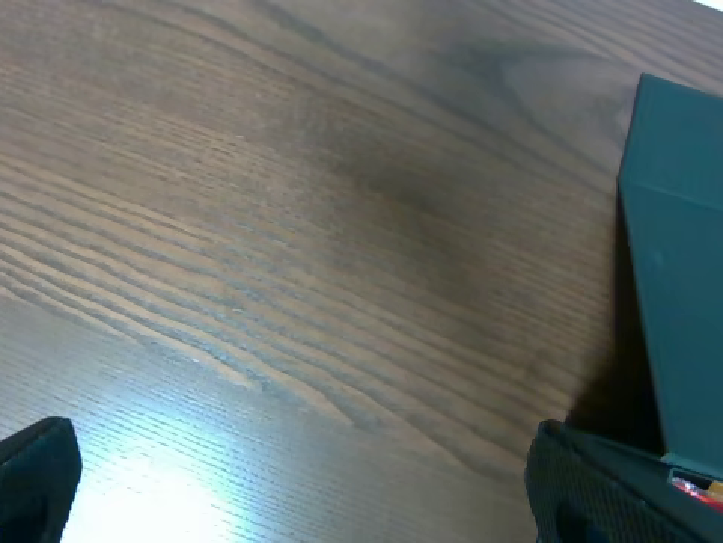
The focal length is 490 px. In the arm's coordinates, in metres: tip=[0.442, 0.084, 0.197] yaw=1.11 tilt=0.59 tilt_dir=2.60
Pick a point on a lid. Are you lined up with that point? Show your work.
Lid: at (698, 171)
Where the gripper would land: (276, 373)
Error right in the image ≈ 0.281 m
Error up in the image ≈ 0.136 m
Image right, in the arm's axes = (cos(yaw), sin(yaw)) = (cos(1.11), sin(1.11)) = (0.445, 0.896)
Image up, in the arm's axes = (-sin(yaw), cos(yaw)) = (-0.896, 0.445)
Move = error right · image right + error up · image up = 0.281 · (0.445, 0.896) + 0.136 · (-0.896, 0.445) = (0.003, 0.312) m
Target = tip + move = (0.442, 0.084) + (0.003, 0.312) = (0.445, 0.396) m
Distance to move = √(0.003² + 0.312²) = 0.312 m
Lined up (within 0.02 m)? 0.312 ≥ 0.02, so no
